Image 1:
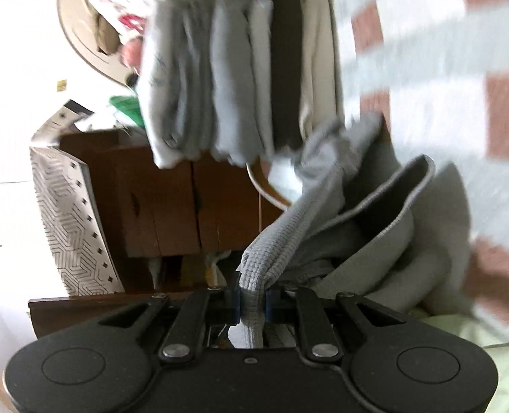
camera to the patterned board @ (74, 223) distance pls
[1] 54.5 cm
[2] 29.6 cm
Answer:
[1] 54.5 cm
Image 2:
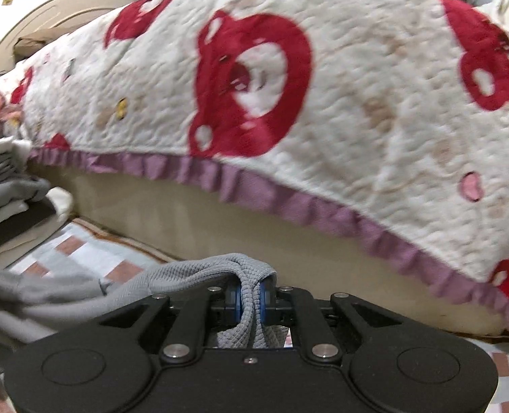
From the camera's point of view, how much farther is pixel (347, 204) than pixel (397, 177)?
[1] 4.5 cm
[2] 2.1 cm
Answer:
[1] 4.5 cm
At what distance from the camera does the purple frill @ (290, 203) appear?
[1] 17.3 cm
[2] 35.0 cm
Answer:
[2] 35.0 cm
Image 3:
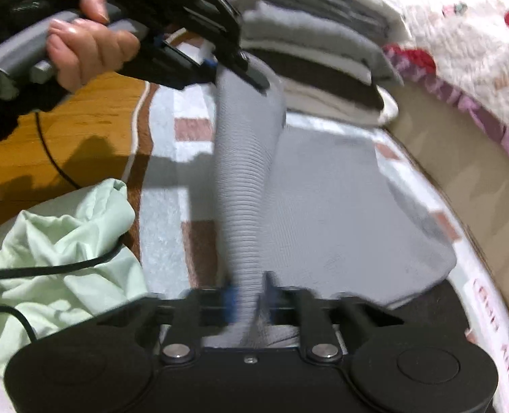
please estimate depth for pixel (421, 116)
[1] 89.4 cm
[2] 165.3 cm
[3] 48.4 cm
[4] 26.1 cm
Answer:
[3] 48.4 cm
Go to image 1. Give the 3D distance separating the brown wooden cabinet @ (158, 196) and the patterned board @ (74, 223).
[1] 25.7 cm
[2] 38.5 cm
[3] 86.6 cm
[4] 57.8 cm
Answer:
[1] 25.7 cm
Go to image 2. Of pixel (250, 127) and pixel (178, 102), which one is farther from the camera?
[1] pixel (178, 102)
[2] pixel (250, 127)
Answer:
[1] pixel (178, 102)
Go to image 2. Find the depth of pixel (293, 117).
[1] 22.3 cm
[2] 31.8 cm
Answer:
[2] 31.8 cm
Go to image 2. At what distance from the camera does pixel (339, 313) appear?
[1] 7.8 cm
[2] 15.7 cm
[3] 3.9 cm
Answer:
[1] 7.8 cm
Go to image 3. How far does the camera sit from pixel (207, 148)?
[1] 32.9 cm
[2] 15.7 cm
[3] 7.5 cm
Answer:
[1] 32.9 cm
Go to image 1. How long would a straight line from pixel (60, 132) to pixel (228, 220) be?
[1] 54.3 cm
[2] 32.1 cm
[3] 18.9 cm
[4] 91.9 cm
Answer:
[1] 54.3 cm
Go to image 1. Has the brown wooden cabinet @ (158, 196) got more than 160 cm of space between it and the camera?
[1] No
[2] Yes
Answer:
[1] No
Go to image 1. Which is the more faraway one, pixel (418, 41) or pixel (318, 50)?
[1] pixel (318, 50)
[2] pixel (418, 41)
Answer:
[1] pixel (318, 50)
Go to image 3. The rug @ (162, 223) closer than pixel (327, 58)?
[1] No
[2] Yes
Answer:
[2] Yes
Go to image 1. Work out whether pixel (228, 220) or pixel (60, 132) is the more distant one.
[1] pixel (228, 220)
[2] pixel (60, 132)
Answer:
[1] pixel (228, 220)
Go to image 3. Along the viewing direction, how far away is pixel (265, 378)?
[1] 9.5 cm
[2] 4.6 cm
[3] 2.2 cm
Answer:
[2] 4.6 cm
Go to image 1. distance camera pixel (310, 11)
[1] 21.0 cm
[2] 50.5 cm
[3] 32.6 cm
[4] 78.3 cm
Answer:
[3] 32.6 cm
